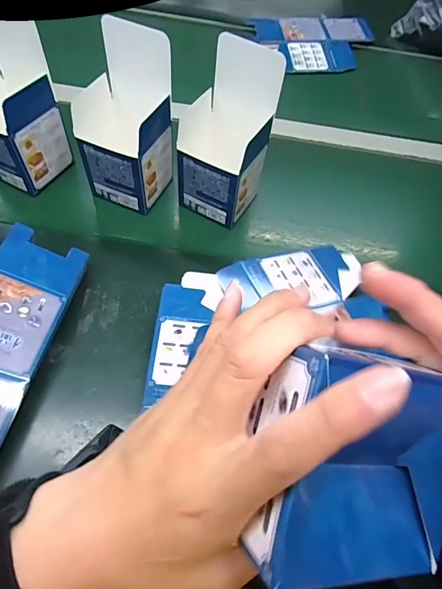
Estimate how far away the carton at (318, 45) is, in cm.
70.4
